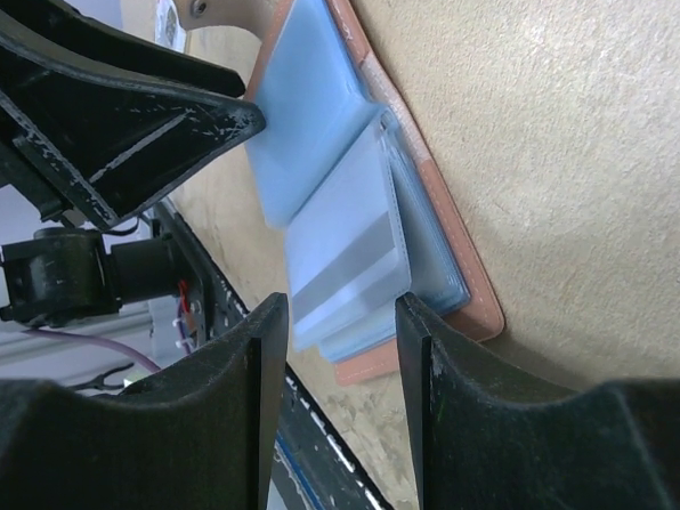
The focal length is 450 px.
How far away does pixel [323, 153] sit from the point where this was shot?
6.8 inches
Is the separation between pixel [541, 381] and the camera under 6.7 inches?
yes
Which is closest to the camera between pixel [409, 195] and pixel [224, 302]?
pixel [409, 195]
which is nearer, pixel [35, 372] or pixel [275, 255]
pixel [275, 255]
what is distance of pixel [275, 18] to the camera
7.5 inches
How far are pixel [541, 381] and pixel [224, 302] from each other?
13.1 inches
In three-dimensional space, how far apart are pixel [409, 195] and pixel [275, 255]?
5.8 inches
